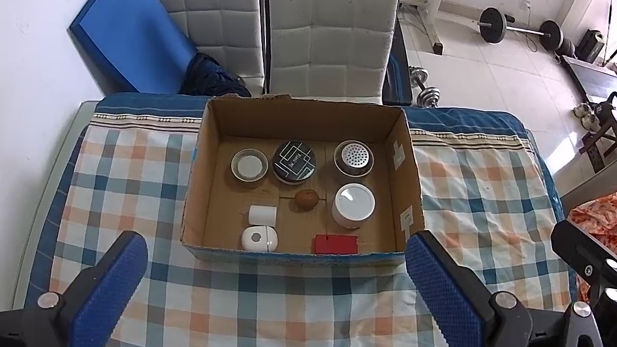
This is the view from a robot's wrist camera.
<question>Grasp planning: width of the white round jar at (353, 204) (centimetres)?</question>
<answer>7.4 cm.</answer>
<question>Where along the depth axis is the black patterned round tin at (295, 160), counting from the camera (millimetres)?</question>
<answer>543 mm.</answer>
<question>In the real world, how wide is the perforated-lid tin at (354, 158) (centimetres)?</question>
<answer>6.7 cm.</answer>
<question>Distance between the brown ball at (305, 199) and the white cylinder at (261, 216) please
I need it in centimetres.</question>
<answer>8.0 cm.</answer>
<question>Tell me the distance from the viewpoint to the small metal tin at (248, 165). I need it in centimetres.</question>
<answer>53.9 cm.</answer>
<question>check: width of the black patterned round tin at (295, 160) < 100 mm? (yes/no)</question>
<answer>Yes.</answer>
